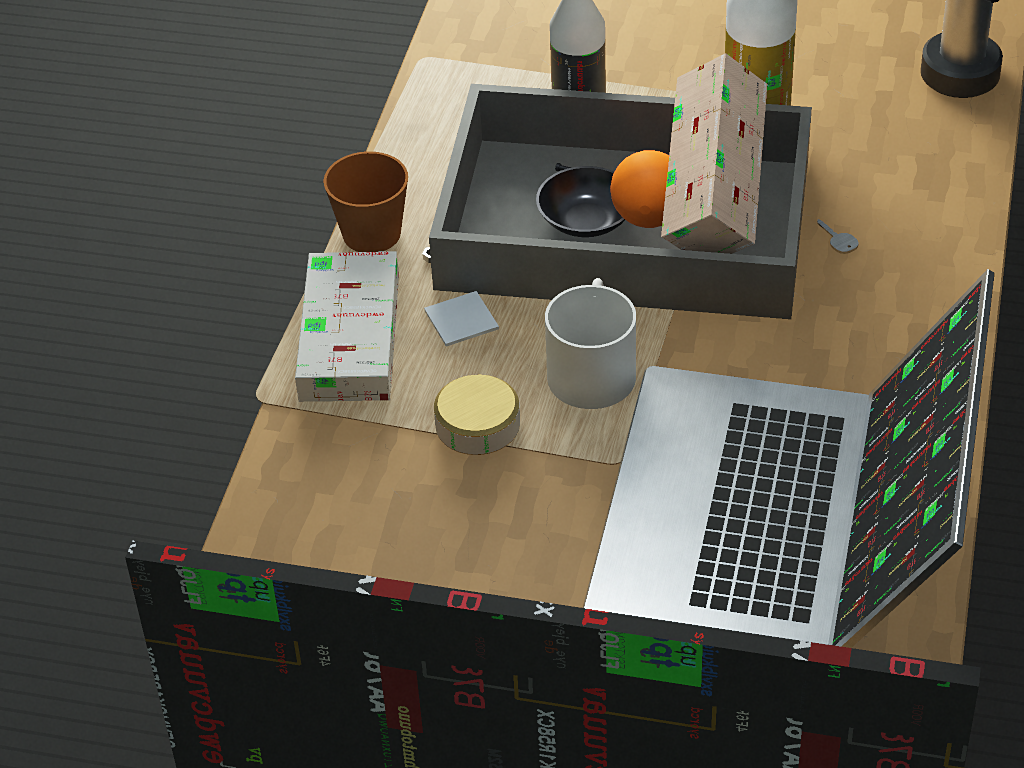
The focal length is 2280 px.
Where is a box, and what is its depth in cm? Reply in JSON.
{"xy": [348, 327], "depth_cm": 234.1}
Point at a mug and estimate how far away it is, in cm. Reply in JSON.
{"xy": [591, 365], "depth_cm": 225.2}
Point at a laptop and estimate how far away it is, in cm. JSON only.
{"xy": [795, 492], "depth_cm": 219.1}
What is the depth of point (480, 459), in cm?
225.6
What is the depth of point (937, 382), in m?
2.113
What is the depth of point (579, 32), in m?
2.496
